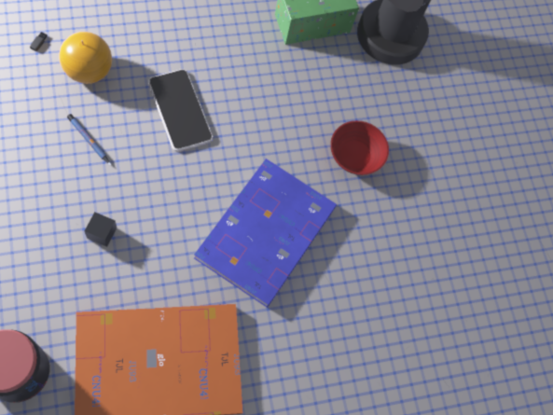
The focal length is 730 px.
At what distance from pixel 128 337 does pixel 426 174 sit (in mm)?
563

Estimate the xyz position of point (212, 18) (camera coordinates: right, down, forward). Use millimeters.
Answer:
(-115, -339, 1301)

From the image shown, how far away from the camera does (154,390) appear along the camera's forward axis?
1.04 metres

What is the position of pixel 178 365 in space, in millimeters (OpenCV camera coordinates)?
(-143, 230, 1056)

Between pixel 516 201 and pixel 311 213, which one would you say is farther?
pixel 516 201

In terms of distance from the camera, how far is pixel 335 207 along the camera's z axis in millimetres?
1185

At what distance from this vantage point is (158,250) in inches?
44.64

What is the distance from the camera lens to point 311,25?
1.27 metres

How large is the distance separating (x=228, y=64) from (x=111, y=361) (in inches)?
21.43

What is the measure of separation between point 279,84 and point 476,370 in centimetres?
57.8

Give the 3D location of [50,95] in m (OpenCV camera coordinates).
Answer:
(-0.375, -0.186, 1.208)

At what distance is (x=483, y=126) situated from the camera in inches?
50.73

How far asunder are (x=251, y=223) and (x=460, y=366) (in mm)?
395

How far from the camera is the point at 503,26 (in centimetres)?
137.4

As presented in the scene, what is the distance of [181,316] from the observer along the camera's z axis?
3.551ft

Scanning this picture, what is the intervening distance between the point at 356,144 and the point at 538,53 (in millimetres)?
416

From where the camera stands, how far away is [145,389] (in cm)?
103.8

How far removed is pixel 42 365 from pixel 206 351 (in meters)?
0.23

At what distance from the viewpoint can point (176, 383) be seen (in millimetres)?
1046
